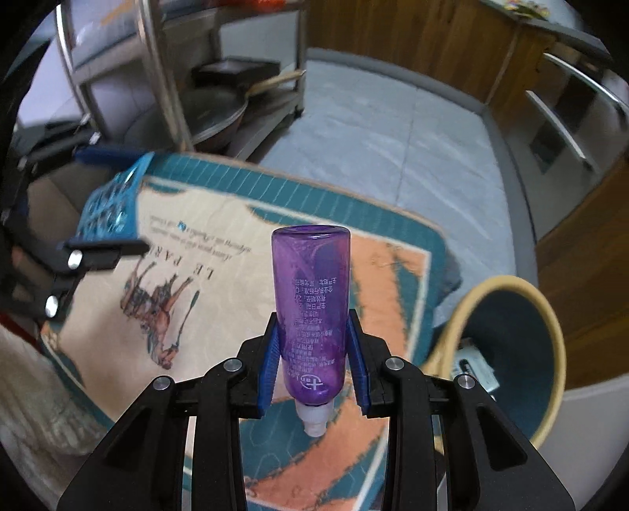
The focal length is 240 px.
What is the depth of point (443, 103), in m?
1.03
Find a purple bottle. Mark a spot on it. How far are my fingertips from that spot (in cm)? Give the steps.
Where the fingertips would meet: at (317, 326), depth: about 12.9 cm
Purple bottle: at (311, 256), depth: about 8.6 cm
Ahead = object depth - fingertip depth = 8.6 - 12.9 = -4.3 cm
Right of the fingertips: about -0.3 cm
Down from the fingertips: about -3.8 cm
Distance = sqrt(ahead^2 + right^2 + down^2) = sqrt((-4.3)^2 + (-0.3)^2 + (-3.8)^2) = 5.7 cm
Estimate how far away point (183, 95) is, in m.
0.43
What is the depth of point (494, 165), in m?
0.80
